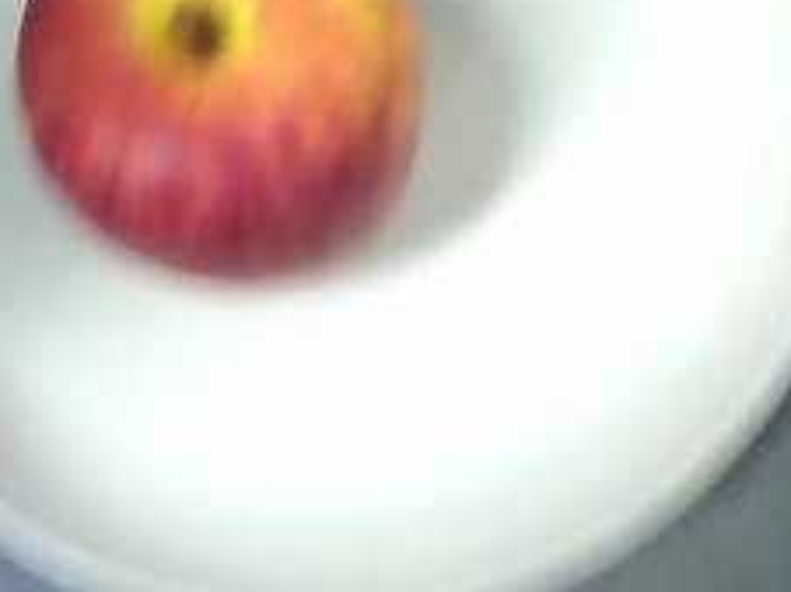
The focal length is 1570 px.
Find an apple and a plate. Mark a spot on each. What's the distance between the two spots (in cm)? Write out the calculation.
Apple: at (218, 33), depth ≈ 25.4 cm
Plate: at (390, 443), depth ≈ 30.9 cm
Difference in the image plane ≈ 7.4 cm
Depth difference = 30.9 - 25.4 = 5.5 cm
Straight-line distance = √(difference in the image plane² + depth difference²) = √(7.4² + 5.5²) = 9.2 cm
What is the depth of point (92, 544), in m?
0.306
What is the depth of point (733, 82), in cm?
29.9
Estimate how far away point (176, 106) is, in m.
0.254
